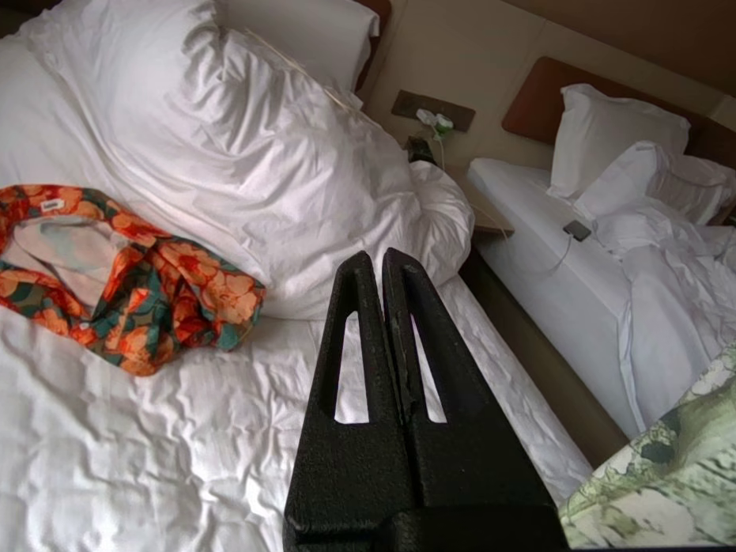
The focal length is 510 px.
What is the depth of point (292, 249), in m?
0.85
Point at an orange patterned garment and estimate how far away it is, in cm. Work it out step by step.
Location: (142, 293)
Edges: (76, 341), (142, 218)
Apparent span = sqrt((142 - 76)**2 + (341 - 218)**2) = 140 px
Actual span ~ 20.8 cm
Distance = focal length * actual span / apparent span = 510 * 20.8 / 140 = 75.8 cm
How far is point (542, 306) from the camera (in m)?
1.67
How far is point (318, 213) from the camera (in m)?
0.86
